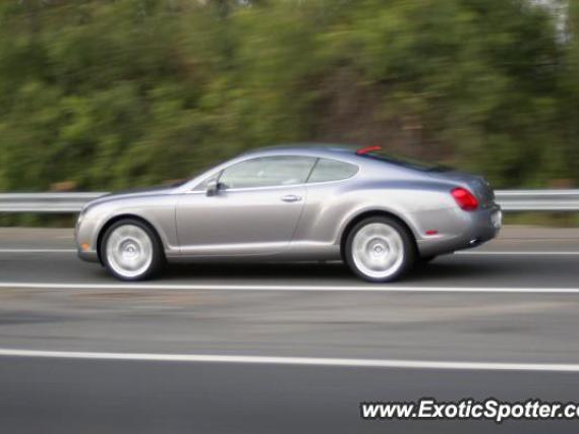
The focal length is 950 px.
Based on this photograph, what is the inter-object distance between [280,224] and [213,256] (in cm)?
81

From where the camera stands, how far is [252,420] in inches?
213

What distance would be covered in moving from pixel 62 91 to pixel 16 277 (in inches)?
348

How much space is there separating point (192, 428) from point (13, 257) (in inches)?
302

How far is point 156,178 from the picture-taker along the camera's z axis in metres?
17.4

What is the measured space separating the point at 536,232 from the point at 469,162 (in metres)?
2.80

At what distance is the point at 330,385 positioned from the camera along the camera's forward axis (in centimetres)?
596

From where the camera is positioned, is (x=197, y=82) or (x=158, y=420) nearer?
(x=158, y=420)

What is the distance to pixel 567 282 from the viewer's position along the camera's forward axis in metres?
9.39

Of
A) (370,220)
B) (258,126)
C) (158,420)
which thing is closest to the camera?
(158,420)

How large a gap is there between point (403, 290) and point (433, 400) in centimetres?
342

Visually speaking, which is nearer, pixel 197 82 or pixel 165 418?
pixel 165 418

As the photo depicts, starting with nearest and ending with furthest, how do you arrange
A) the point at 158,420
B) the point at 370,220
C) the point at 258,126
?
the point at 158,420 < the point at 370,220 < the point at 258,126

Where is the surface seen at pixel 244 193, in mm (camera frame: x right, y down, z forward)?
(-453, -237, 9579)

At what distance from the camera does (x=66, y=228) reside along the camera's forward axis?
16.2 meters

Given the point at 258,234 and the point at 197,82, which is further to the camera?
the point at 197,82

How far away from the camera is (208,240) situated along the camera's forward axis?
31.7 ft

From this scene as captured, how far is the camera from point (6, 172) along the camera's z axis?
18327 millimetres

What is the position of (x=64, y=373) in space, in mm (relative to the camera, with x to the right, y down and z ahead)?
(-1529, 1066, 6438)

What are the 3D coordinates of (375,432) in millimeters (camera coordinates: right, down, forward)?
(473, 1179, 5171)

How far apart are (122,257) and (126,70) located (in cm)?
925

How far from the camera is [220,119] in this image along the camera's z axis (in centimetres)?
1728

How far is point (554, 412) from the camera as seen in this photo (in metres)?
5.35
